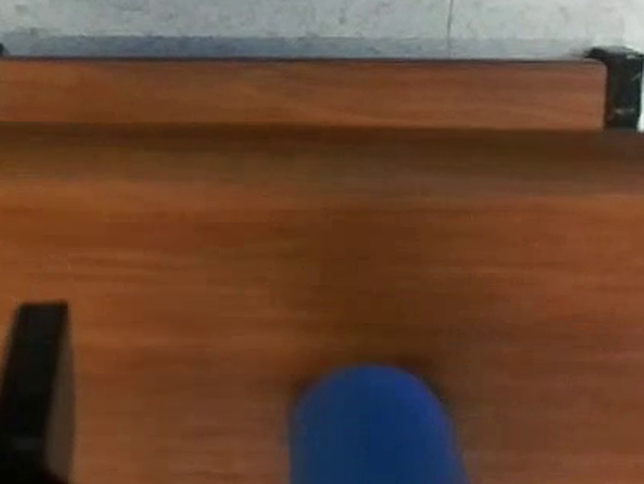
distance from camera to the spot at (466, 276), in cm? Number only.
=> 22.7
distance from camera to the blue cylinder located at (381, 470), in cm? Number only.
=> 19.5
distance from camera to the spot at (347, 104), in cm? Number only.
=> 97.5
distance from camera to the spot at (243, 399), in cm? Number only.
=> 23.3
